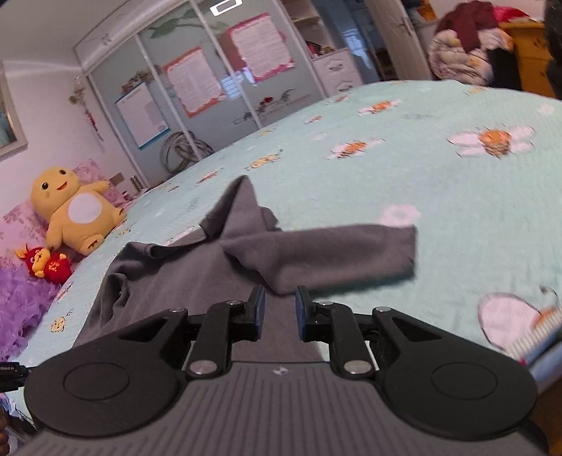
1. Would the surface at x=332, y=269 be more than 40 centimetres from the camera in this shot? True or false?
False.
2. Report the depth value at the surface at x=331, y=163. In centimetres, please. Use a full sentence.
The surface at x=331, y=163 has a depth from the camera of 57.6 centimetres.
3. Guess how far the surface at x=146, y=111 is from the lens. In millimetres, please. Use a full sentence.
Looking through the camera, the surface at x=146, y=111 is about 2174 millimetres away.
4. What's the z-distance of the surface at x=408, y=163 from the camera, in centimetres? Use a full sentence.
Seen from the camera, the surface at x=408, y=163 lies at a depth of 41.5 centimetres.
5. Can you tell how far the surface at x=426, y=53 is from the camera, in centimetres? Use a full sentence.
The surface at x=426, y=53 has a depth from the camera of 181.5 centimetres.
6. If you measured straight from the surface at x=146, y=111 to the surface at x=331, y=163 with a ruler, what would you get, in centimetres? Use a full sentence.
The distance of the surface at x=146, y=111 from the surface at x=331, y=163 is about 240.4 centimetres.
